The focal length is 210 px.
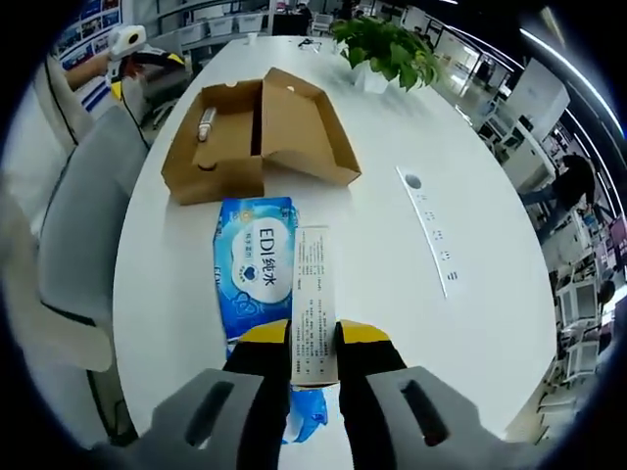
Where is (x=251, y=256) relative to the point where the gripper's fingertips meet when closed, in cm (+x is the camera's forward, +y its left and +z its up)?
(11.7, 8.9, 2.5)

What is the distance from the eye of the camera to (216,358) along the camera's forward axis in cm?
21.0

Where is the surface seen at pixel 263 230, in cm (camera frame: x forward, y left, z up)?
(26.2, 6.6, 0.1)

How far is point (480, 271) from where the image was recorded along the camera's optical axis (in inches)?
12.53

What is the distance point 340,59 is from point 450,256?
105.3cm

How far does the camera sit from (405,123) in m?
0.516

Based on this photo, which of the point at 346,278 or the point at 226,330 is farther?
the point at 346,278

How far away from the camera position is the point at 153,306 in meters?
0.222

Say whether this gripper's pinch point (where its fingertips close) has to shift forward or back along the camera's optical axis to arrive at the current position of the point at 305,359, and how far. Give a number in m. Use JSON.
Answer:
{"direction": "back", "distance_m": 0.028}

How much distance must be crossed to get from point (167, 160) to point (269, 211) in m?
0.184

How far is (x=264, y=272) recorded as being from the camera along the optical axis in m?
0.237

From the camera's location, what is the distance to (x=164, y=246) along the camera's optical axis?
26.7cm

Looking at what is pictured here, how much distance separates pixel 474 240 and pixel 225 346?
0.502m

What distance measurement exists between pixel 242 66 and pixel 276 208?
2.620 ft

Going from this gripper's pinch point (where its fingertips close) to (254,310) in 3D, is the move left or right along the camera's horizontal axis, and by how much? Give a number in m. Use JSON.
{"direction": "left", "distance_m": 0.080}

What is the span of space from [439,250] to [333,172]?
23.6 centimetres

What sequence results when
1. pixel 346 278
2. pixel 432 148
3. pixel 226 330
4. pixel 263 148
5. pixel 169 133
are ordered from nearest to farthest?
1. pixel 226 330
2. pixel 263 148
3. pixel 346 278
4. pixel 169 133
5. pixel 432 148

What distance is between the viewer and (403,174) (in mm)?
402

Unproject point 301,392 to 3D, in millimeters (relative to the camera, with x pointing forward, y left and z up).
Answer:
(162, 13, -163)

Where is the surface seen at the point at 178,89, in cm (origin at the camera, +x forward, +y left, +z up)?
(148.6, 148.3, 155.7)

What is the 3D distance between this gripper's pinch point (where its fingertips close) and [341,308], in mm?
147

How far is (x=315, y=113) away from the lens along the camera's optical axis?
42.8cm

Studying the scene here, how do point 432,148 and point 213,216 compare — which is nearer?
point 213,216

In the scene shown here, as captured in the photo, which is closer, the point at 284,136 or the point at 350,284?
the point at 350,284

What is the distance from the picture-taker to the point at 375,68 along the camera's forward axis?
446 mm

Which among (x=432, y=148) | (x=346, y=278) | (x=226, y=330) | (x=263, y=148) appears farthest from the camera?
(x=432, y=148)

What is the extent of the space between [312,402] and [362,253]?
220 millimetres
